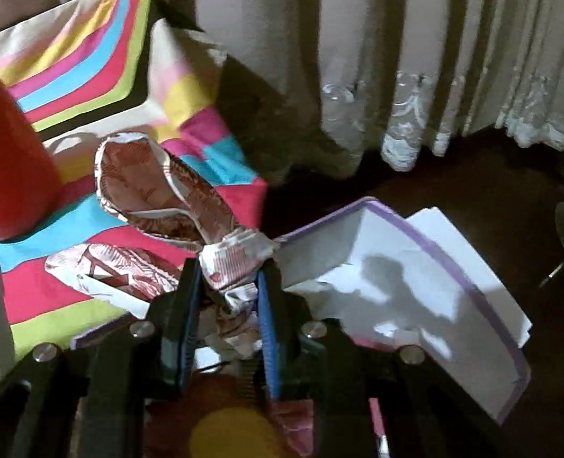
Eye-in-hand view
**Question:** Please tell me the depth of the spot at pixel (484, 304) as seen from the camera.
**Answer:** Measured from the camera, the spot at pixel (484, 304) is 24.9 cm away.

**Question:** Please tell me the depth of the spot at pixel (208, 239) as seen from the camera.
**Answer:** Measured from the camera, the spot at pixel (208, 239) is 11.9 cm away.

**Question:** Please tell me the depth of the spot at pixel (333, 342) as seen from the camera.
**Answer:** Measured from the camera, the spot at pixel (333, 342) is 8.3 cm away.

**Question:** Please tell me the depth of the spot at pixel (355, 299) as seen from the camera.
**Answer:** Measured from the camera, the spot at pixel (355, 299) is 35.6 cm away.

